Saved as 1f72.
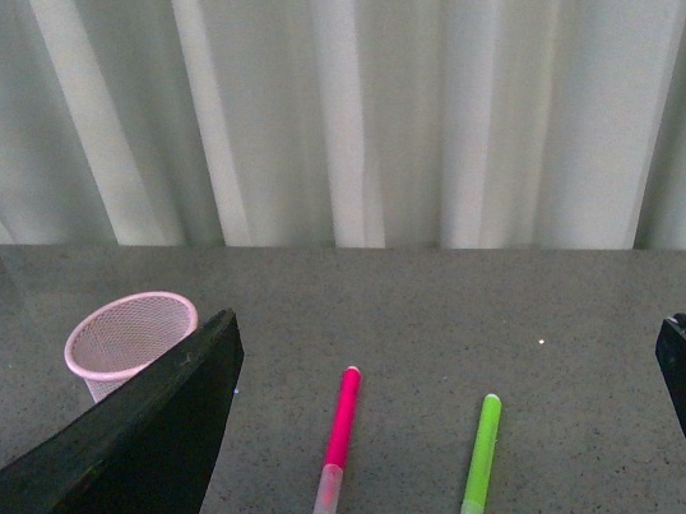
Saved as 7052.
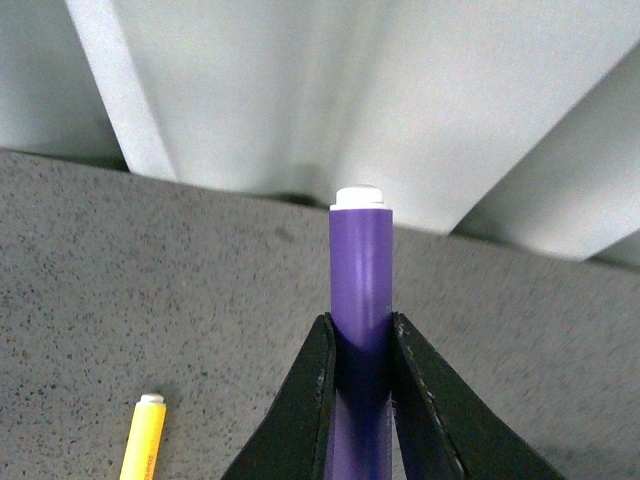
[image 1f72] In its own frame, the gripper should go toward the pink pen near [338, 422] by six centimetres left and twenty-eight centimetres down.
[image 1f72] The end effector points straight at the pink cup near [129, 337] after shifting twenty-three centimetres left and twenty-three centimetres down.
